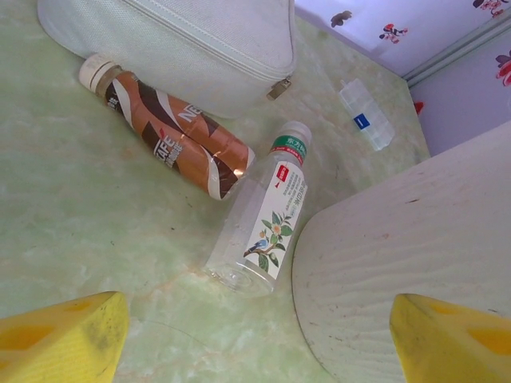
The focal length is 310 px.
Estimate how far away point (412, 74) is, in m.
0.796
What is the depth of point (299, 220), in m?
0.385
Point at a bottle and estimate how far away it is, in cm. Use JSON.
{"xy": [181, 136], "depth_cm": 26.1}
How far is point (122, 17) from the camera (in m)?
0.247
